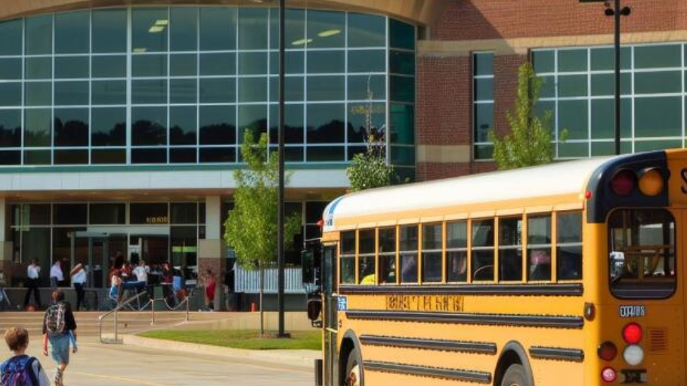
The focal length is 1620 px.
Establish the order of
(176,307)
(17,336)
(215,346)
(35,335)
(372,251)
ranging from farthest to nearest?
(176,307), (35,335), (215,346), (372,251), (17,336)

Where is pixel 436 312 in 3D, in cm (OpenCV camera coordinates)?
(97, 124, 1694)

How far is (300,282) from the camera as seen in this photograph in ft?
177

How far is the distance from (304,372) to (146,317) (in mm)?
20297

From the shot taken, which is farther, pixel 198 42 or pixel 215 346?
pixel 198 42

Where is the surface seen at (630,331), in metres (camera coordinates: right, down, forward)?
(2.39, 1.16, 13.58)

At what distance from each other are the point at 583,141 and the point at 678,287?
1727 inches

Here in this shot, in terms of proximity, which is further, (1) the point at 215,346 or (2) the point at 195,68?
(2) the point at 195,68

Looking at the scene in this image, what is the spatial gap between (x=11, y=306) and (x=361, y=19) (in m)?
15.9

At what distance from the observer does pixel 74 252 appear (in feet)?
196

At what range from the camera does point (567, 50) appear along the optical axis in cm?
5706

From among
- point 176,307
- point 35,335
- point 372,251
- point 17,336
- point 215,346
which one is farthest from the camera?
point 176,307

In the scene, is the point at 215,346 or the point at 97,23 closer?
the point at 215,346

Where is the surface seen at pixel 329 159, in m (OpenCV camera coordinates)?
(-0.51, -1.18, 57.32)

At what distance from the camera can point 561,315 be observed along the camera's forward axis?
1405cm

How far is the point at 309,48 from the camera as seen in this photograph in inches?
2275

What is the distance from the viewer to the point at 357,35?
2275 inches

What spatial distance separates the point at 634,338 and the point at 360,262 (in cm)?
615

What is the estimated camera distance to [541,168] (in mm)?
14817

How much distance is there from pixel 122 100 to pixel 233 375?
29030 millimetres

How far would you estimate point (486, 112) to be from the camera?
57774 millimetres

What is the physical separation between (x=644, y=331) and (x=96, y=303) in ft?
145

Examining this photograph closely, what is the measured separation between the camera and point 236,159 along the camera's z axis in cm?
5736
